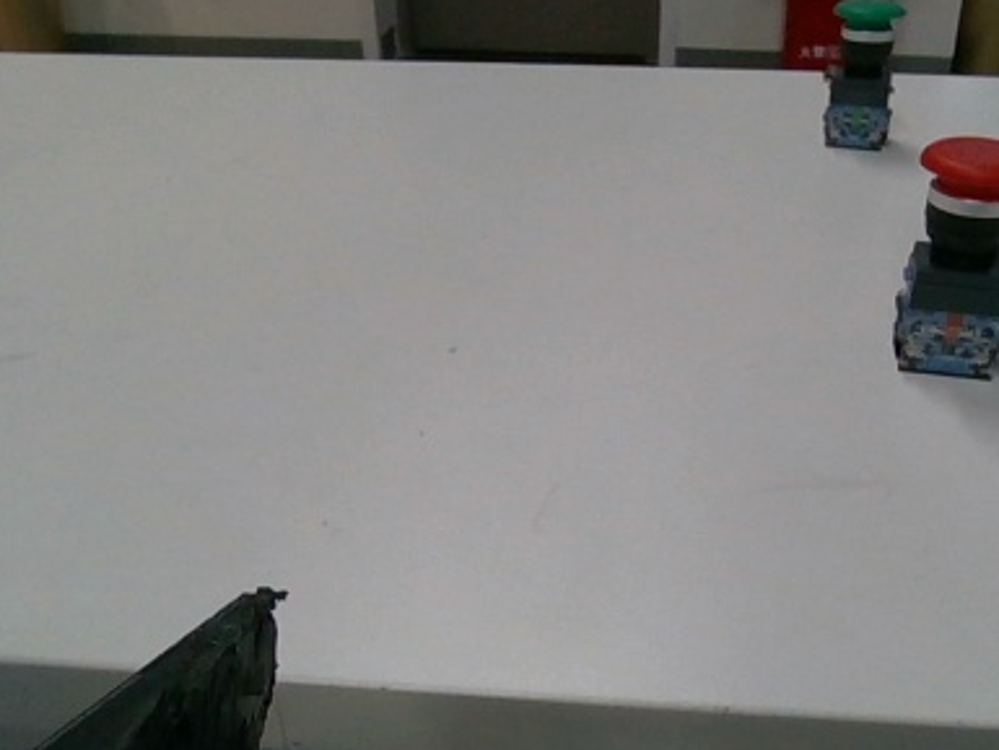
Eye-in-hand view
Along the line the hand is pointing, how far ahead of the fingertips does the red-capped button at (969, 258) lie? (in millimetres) about 242 millimetres
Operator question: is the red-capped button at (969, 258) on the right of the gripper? yes
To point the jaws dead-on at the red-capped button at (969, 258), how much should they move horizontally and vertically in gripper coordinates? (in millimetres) right: 111 millimetres, down: 61 millimetres
